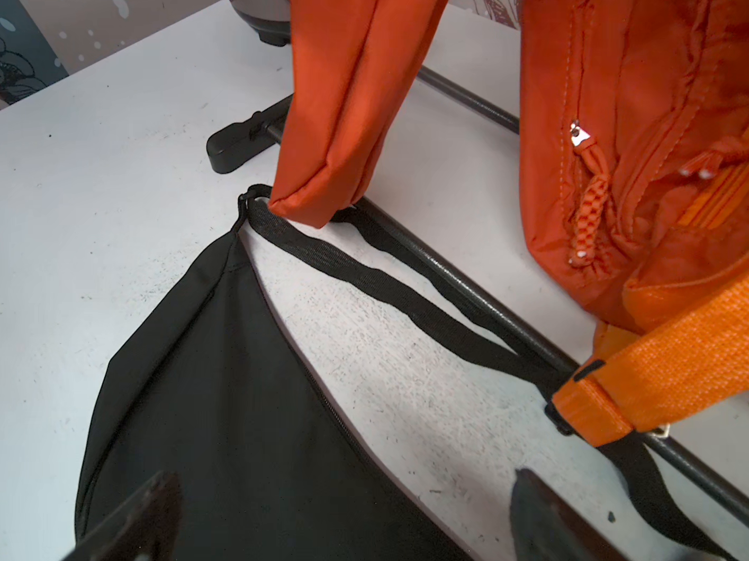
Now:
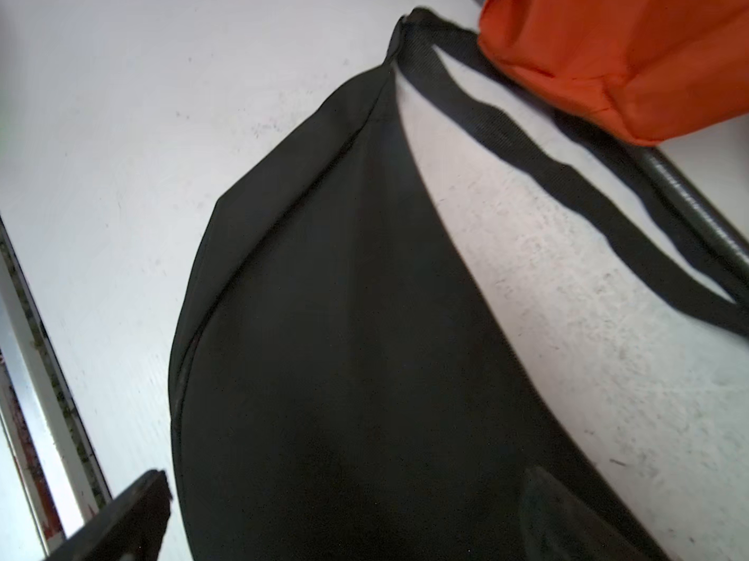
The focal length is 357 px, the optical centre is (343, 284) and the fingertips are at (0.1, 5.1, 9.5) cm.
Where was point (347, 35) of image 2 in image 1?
[210, 208]
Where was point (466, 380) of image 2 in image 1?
[312, 456]
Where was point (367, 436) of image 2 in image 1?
[236, 522]
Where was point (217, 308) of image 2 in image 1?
[112, 448]
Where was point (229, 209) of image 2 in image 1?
[119, 366]
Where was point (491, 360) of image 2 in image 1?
[330, 434]
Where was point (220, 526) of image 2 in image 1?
out of view
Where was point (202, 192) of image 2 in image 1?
[102, 355]
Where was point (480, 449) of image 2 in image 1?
[327, 509]
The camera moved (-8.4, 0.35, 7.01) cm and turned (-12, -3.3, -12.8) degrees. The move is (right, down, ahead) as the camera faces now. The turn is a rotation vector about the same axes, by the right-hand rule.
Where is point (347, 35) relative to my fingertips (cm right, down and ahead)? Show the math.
In image 1: (210, 208)
Lens distortion: small
Without the rotation = (210, 208) rotated by (12, 3.3, 12.8) degrees = (253, 100)
Shift in x = 253 − 347 = -94 px
Pixels from centre = 253 − 343 = -90 px
Depth = (focal length × move right − pixels from centre × move ahead) ÷ shift = (357 × (-8.4) − (-90) × 7.01) ÷ (-94) = (-2998.8 − (-630.9)) ÷ (-94) = -2367.9 ÷ (-94) = 25.2 cm
Right of the camera ≈ 0.3 cm
Down from the camera ≈ -16.5 cm
Offset = (right, down, depth) − fingertips = (0.3, -16.5, 25.2) − (0.1, 5.1, 9.5) = (0.2, -21.6, 15.7) cm
Would the fingertips close on that exact spot? no
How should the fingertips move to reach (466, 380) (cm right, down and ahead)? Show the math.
In image 1: (312, 456)
Lens distortion: small
Without the rotation = (312, 456) rotated by (12, 3.3, 12.8) degrees = (307, 363)
Shift in x = 307 − 466 = -159 px
Pixels from centre = 307 − 343 = -36 px
Depth = (focal length × move right − pixels from centre × move ahead) ÷ shift = (357 × (-8.4) − (-36) × 7.01) ÷ (-159) = (-2998.8 − (-252.36)) ÷ (-159) = -2746.44 ÷ (-159) = 17.3 cm
Right of the camera ≈ 5.9 cm
Down from the camera ≈ 4.3 cm
Offset = (right, down, depth) − fingertips = (5.9, 4.3, 17.3) − (0.1, 5.1, 9.5) = (5.8, -0.8, 7.8) cm
Would the fingertips close on that exact spot? no
